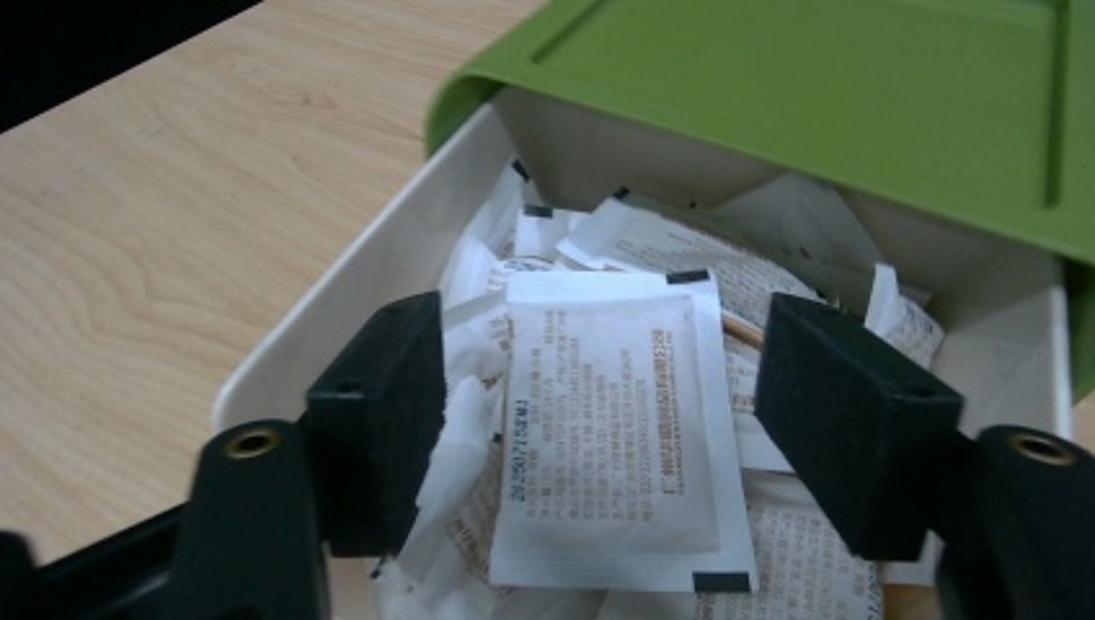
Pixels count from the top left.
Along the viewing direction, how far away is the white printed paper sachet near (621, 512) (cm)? Somewhere near 11.2 cm.
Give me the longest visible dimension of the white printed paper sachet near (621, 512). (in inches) Roughly 2.7 in at its longest.
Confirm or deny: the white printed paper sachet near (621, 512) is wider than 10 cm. Nope
